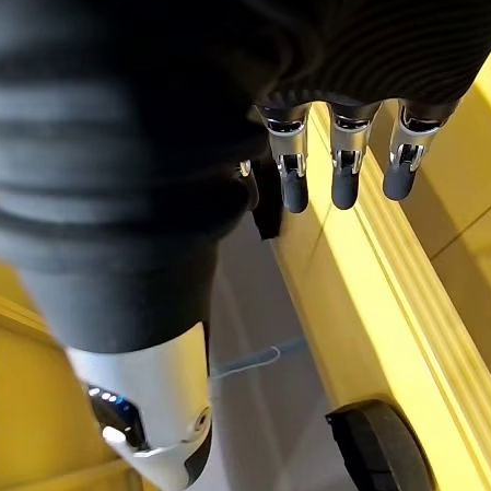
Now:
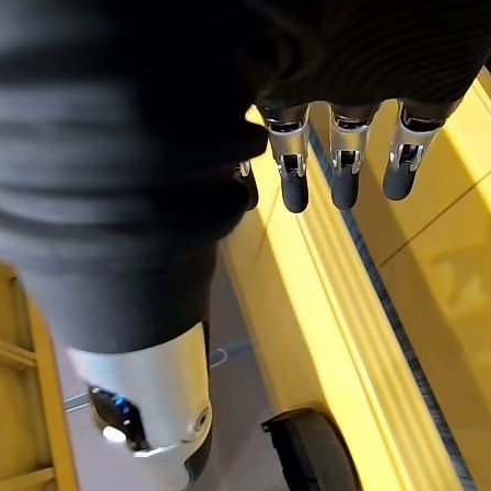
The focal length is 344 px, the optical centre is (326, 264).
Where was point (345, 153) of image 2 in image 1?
on the gripper
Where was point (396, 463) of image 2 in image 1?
[474, 453]
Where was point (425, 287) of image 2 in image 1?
[482, 279]
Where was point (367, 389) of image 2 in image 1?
[440, 380]
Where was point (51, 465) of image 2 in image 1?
hidden
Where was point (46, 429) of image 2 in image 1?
hidden
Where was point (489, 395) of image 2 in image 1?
out of view
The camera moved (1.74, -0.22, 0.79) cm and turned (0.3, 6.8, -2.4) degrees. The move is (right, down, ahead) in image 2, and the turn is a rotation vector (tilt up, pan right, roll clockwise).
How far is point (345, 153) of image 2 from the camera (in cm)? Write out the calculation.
Same point in image 1: it moves with the camera, so can't triangulate
Depth ~ 16.0 cm
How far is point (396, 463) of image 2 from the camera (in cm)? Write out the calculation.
Same point in image 1: (474, 453)
Lens distortion: small
With the camera's turn undone = (474, 453) rotated by (-0.3, -6.8, 2.4) degrees = (420, 453)
Parallax in x = 420 - 396 = 24 px
Pixels from centre = 420 - 326 = 94 px
Depth = (focal length * move right - pixels from centre * move ahead) / parallax = (344 * 1.74 - 94 * 0.79) / 24 = (598.56 - 74.26) / 24 = 524.3 / 24 = 21.8 cm
